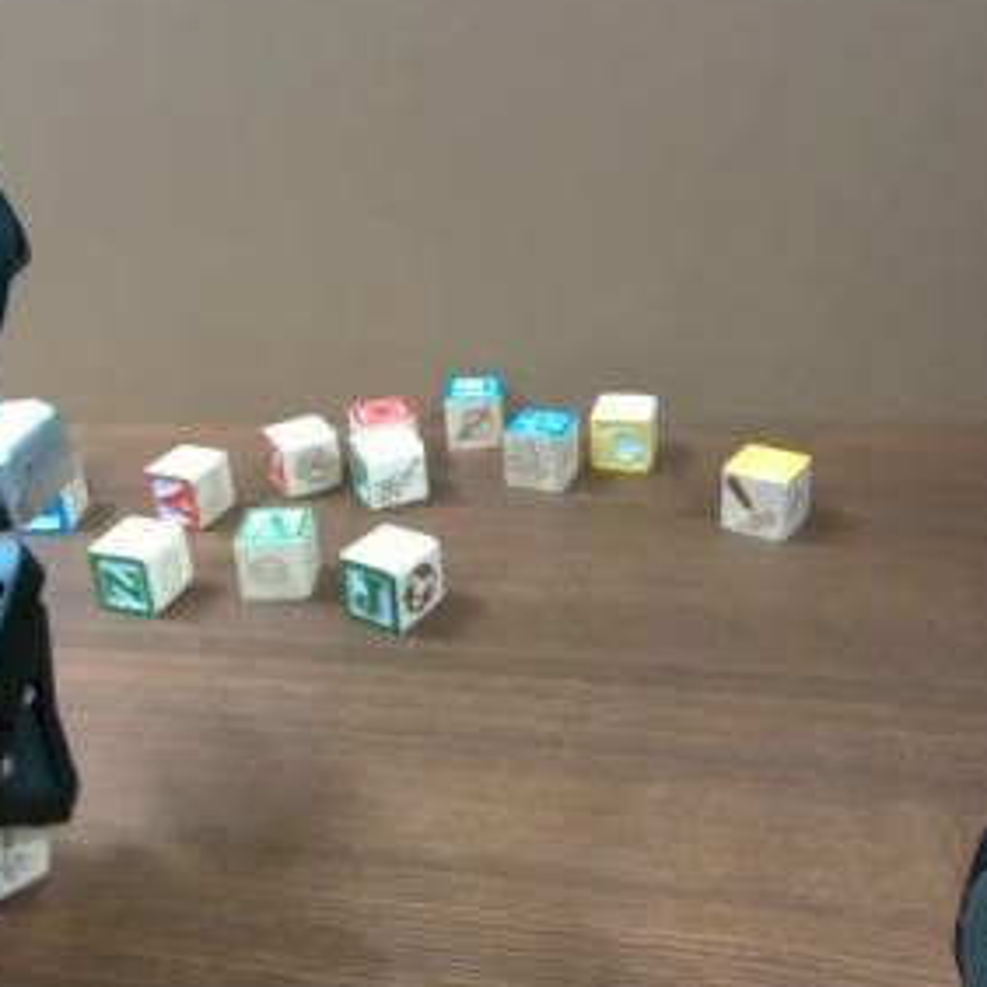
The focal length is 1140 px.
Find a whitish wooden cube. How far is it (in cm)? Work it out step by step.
Location: (397, 572)
Edges: (393, 526), (393, 628)
Size in pixels = 628 - 526 = 102 px
Physical size ≈ 4.2 cm
Distance = focal length × physical size / size in pixels = 1140 × 4.2 / 102 = 46.9 cm
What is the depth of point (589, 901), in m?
0.329
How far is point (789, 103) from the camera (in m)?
0.543
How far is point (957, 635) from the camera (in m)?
0.430
